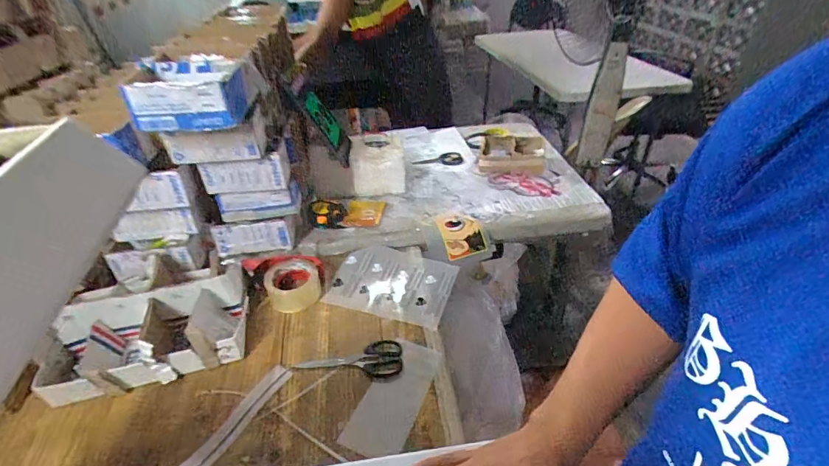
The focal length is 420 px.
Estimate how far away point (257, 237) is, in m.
0.865
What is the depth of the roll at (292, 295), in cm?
81.4
